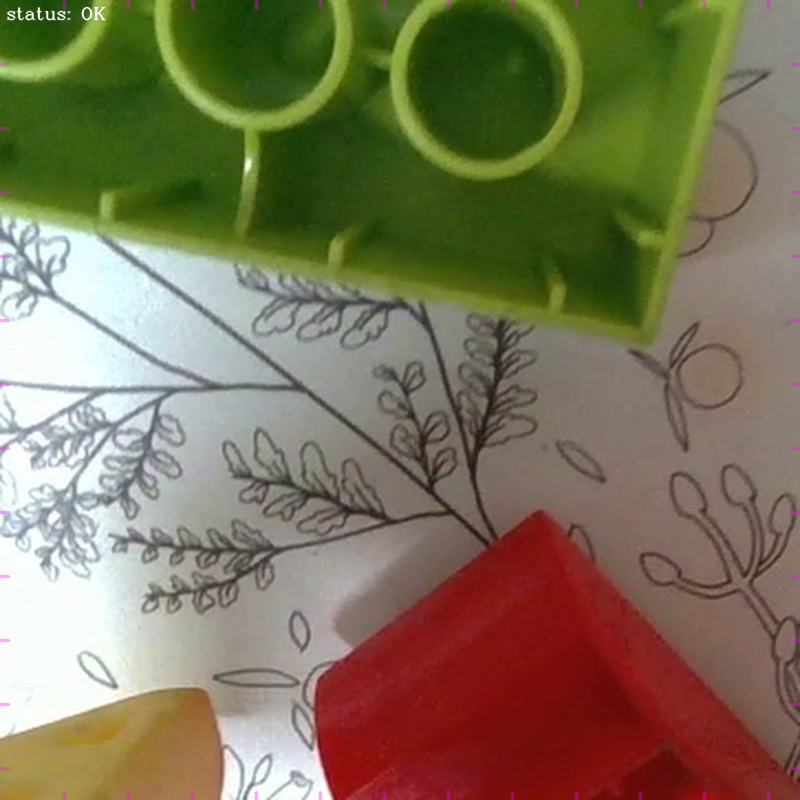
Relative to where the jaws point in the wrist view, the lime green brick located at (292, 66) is 66 millimetres up.
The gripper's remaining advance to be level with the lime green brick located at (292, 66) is 12 millimetres.
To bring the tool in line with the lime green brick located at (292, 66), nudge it left.
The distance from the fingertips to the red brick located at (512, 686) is 18 millimetres.
